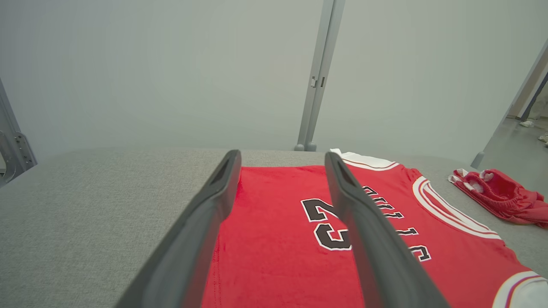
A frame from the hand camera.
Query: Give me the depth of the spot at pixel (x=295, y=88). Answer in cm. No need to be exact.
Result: 71 centimetres
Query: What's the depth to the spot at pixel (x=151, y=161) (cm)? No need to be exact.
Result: 38 centimetres
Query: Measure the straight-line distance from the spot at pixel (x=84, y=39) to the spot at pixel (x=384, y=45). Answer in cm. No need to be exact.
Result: 91 centimetres
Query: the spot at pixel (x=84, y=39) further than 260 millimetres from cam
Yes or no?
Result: Yes
